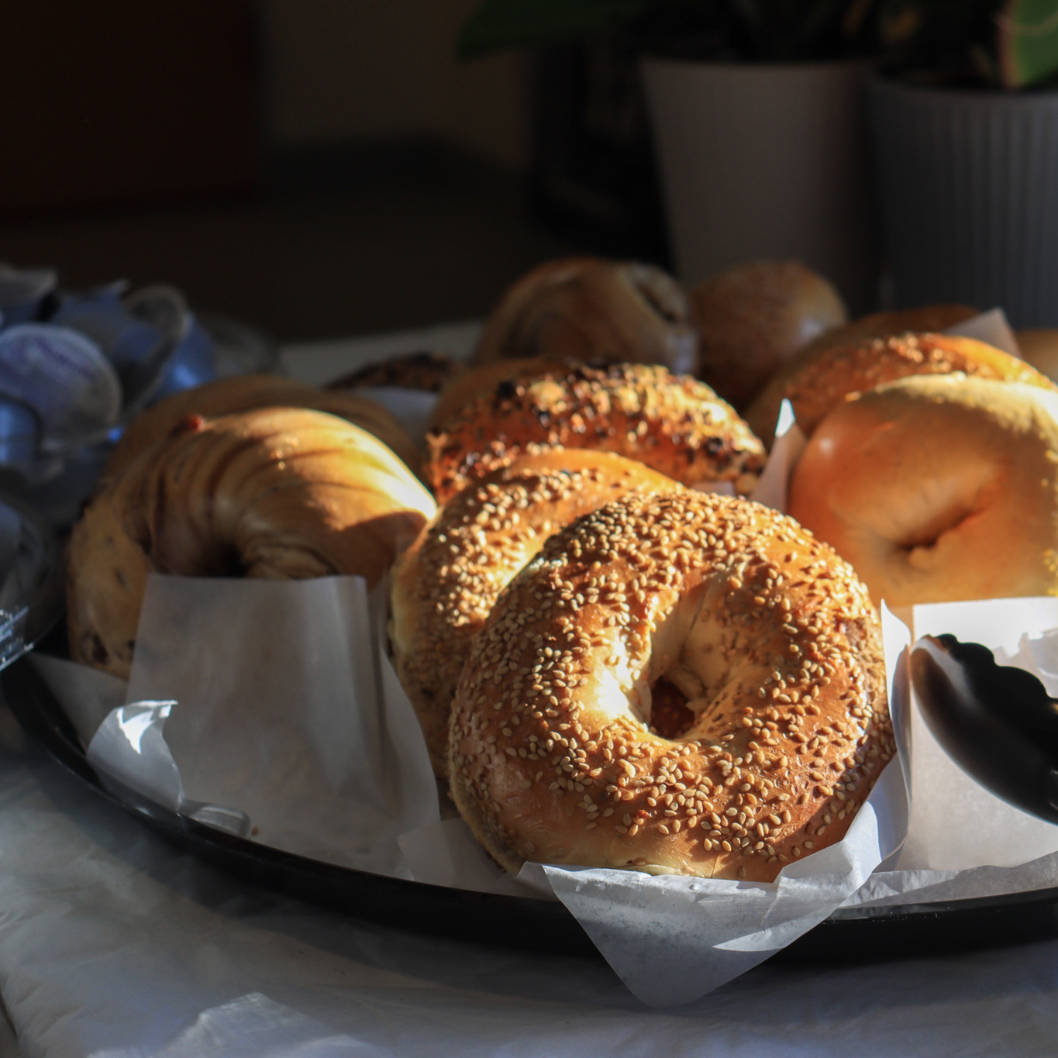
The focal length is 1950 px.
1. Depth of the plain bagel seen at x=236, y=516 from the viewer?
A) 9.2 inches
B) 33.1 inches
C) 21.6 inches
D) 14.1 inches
C) 21.6 inches
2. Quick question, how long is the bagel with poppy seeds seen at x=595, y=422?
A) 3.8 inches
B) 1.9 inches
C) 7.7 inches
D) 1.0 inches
A) 3.8 inches
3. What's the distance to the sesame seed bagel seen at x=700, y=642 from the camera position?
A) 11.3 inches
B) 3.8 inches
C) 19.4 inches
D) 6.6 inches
C) 19.4 inches
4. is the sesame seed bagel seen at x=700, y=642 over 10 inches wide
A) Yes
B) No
B) No
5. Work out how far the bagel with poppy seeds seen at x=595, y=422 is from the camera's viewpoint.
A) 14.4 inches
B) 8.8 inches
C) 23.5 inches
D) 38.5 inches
C) 23.5 inches
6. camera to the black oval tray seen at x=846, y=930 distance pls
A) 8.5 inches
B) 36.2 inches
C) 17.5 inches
C) 17.5 inches
